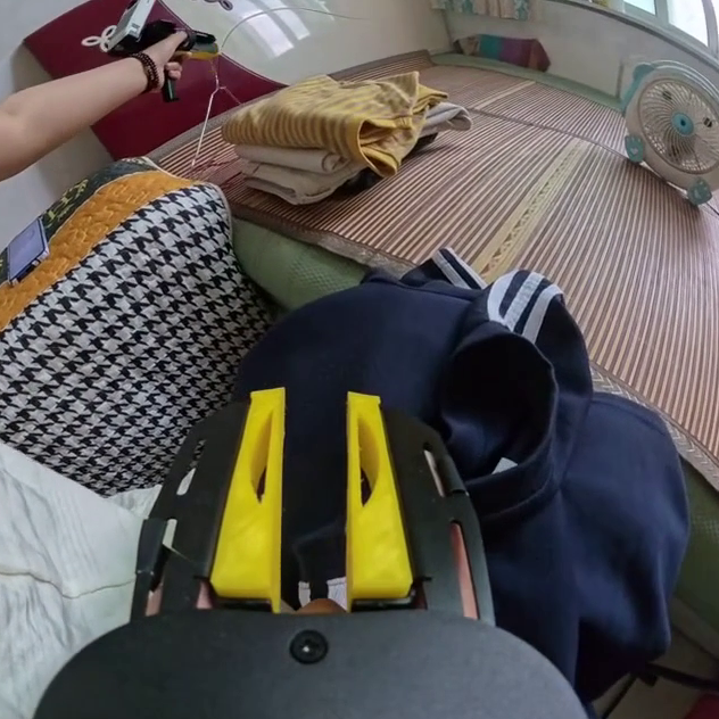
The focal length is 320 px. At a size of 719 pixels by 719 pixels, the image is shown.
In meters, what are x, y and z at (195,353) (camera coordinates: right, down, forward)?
(-0.300, -0.018, 0.536)

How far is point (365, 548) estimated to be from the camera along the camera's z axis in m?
0.062

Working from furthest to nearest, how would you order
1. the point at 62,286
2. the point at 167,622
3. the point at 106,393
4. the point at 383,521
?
the point at 106,393 > the point at 62,286 > the point at 383,521 > the point at 167,622

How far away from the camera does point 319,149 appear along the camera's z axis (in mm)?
447

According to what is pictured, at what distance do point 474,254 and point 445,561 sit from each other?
1.377 ft

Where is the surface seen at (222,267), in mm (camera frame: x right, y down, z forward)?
(-224, -159, 493)

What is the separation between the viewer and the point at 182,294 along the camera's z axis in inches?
18.15

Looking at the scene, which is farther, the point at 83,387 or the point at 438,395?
the point at 83,387

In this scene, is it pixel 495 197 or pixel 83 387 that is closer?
pixel 83 387

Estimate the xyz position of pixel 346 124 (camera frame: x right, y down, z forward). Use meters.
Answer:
(-0.009, -0.339, 0.396)

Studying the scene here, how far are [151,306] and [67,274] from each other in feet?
0.469

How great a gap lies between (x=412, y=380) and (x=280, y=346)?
113 millimetres

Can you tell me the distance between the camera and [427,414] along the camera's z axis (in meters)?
0.217

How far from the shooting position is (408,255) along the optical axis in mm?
424

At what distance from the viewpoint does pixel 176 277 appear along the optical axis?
0.441 metres

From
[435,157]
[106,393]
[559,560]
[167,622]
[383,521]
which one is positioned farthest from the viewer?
[435,157]

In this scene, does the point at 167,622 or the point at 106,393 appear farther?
the point at 106,393

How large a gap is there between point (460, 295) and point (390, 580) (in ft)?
0.854

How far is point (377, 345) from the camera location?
0.240 meters

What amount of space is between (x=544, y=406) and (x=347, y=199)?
1.566 ft

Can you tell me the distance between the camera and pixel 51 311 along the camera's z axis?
1.007 feet

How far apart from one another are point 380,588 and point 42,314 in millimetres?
516

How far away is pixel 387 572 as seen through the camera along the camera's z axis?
5.8cm
